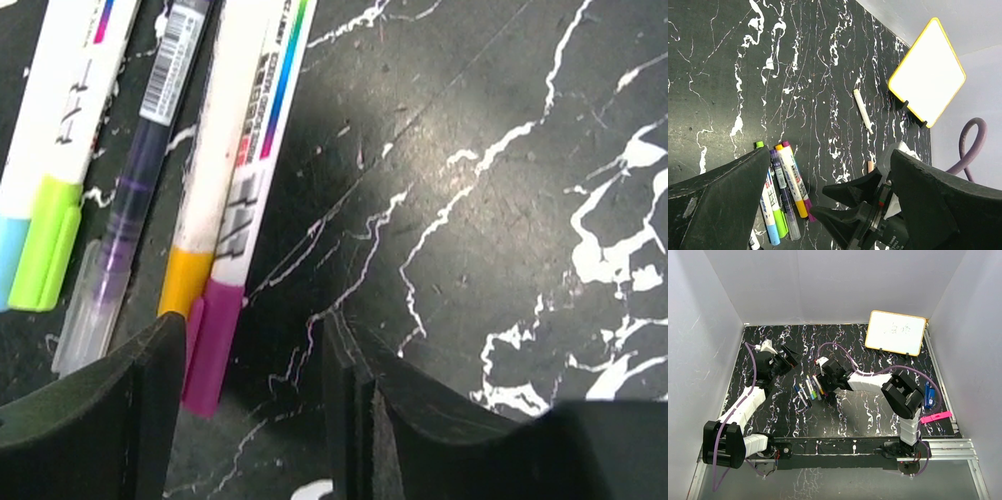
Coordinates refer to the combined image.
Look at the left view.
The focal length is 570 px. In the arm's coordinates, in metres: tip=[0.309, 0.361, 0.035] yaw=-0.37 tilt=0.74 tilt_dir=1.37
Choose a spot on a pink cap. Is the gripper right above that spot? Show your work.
Pink cap: pixel (205, 356)
Spot straight below the gripper: (262, 307)
Offset right in the picture ≈ -0.015 m
Offset up in the picture ≈ -0.012 m
Picture right, in the arm's axes = (cos(yaw), sin(yaw)) = (cos(-0.37), sin(-0.37)) = (0.932, -0.362)
Picture up, in the arm's axes = (-sin(yaw), cos(yaw)) = (0.362, 0.932)
Move = offset right × picture right + offset up × picture up = -0.015 × (0.932, -0.362) + (-0.012) × (0.362, 0.932) = (-0.018, -0.006) m
Goal = tip + move = (0.309, 0.361) + (-0.018, -0.006) = (0.291, 0.355) m
Distance to move = √((-0.018)² + (-0.006)²) = 0.019 m
Lined up (within 0.02 m)? 0.019 < 0.02, so yes
